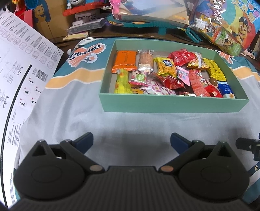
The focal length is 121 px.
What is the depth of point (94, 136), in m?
0.225
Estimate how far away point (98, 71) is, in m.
0.341
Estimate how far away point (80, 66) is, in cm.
33.7
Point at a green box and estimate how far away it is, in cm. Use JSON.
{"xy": [172, 103], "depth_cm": 22.9}
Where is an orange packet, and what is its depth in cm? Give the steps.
Position in the image: (125, 60)
Edge pixels: (114, 61), (135, 61)
Span in the image = 135 - 114 = 21 px
True span ≈ 5.9 cm
Depth = focal length · true span / span in the image = 121 · 5.9 / 21 = 34.0 cm
